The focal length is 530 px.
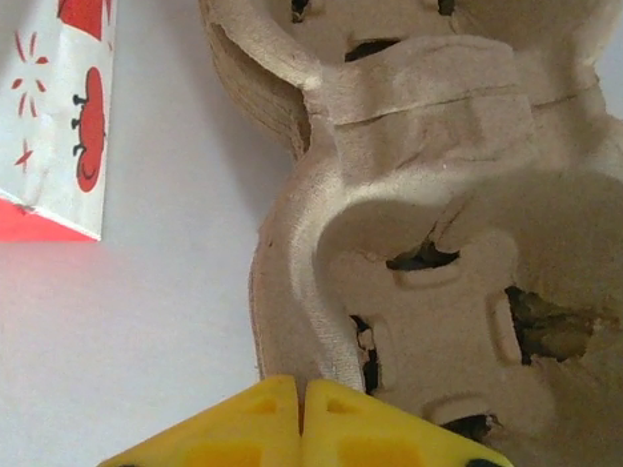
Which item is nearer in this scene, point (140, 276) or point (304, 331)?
point (304, 331)

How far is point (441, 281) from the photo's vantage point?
15.6 centimetres

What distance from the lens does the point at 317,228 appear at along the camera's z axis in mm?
117

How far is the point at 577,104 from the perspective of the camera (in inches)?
5.08

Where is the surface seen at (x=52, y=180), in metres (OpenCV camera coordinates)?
(-0.070, -0.014, 0.138)

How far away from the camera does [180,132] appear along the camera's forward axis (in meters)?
0.19

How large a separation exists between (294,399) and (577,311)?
0.10m

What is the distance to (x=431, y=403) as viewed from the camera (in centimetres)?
14.8

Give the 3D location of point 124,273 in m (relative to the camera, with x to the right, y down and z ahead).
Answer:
(-0.066, 0.014, 0.183)

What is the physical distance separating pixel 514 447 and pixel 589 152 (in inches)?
3.10

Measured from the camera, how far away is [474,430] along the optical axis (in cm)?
14.8

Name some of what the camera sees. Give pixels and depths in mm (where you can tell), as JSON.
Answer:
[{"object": "bench", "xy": [28, 361], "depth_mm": 176}, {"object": "carrier", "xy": [467, 201]}]

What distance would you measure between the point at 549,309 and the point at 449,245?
33 mm

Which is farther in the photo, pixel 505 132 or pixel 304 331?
pixel 505 132

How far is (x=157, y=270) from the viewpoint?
0.18 metres

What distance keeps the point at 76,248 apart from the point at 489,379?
142 millimetres

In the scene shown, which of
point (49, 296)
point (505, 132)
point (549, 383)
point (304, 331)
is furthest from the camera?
point (49, 296)

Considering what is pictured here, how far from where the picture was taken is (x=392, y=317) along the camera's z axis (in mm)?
152
